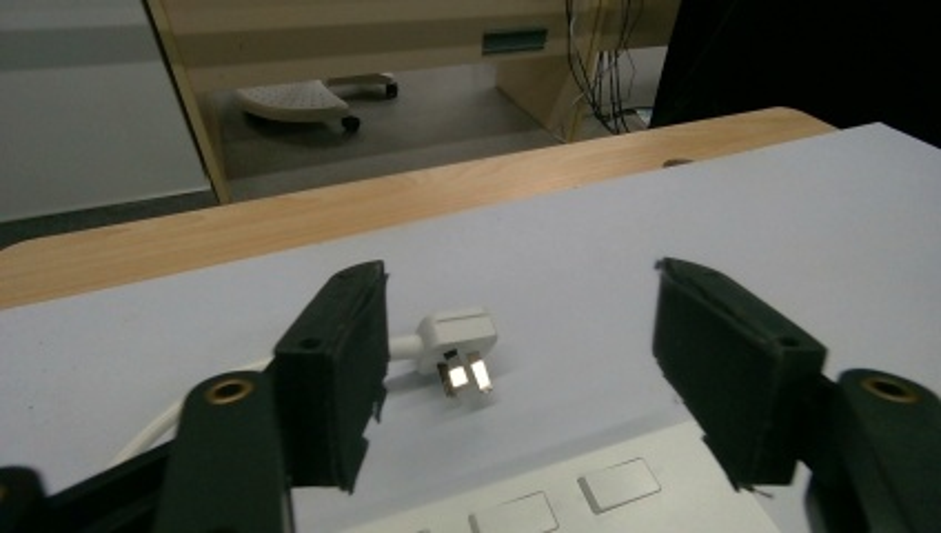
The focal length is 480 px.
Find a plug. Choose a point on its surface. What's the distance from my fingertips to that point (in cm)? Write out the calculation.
Where the fingertips would meet: at (512, 298), depth ~ 11.4 cm
Plug: at (449, 345), depth ~ 22.0 cm
Forward = object depth - fingertip depth = 22.0 - 11.4 = 10.6 cm
Right of the fingertips ~ -1.9 cm
Down from the fingertips ~ 2.8 cm
Straight-line distance = sqrt(forward**2 + right**2 + down**2) = sqrt(10.6**2 + (-1.9)**2 + 2.8**2) = 11.1 cm
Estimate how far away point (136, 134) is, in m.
1.130
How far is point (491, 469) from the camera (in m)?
0.210
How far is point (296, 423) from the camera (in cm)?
7.3
